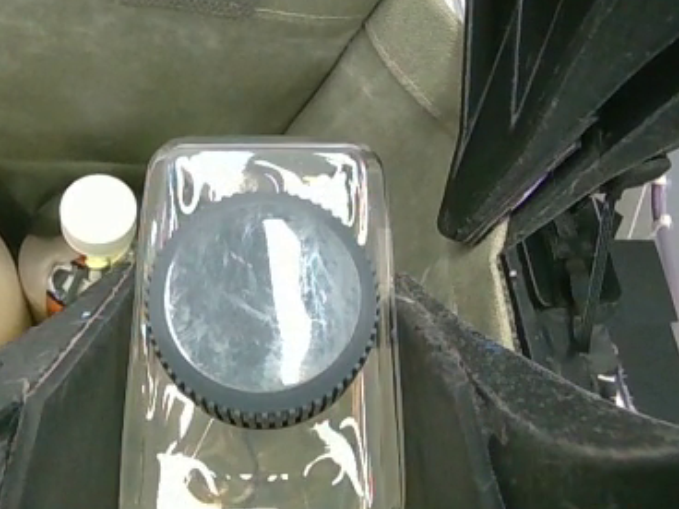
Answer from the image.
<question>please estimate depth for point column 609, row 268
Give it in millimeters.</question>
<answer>Point column 609, row 268 sits about 552 mm away.</answer>
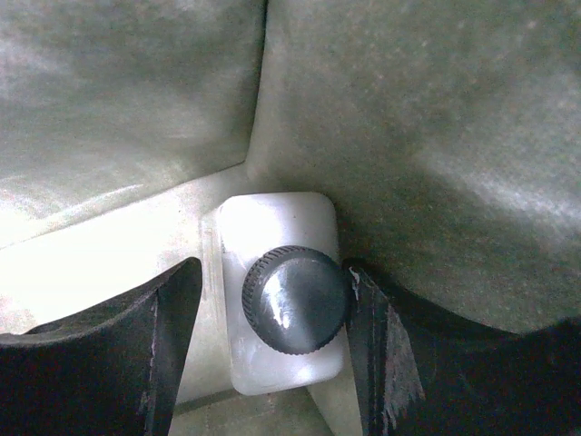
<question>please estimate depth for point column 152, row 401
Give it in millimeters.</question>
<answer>Point column 152, row 401 sits about 95 mm away.</answer>
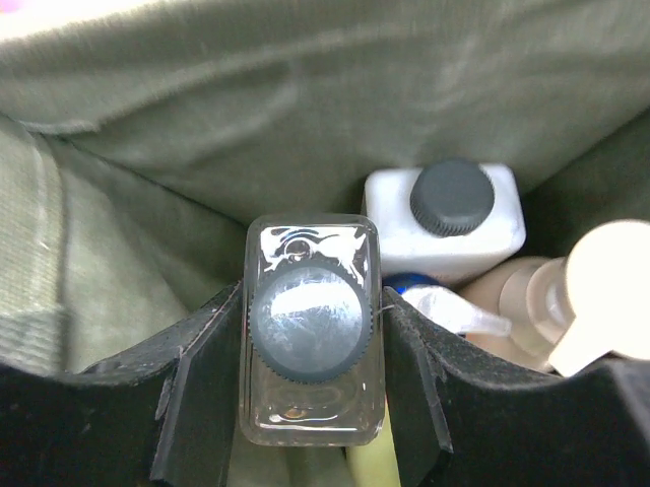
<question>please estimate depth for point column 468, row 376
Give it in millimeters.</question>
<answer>Point column 468, row 376 sits about 68 mm away.</answer>
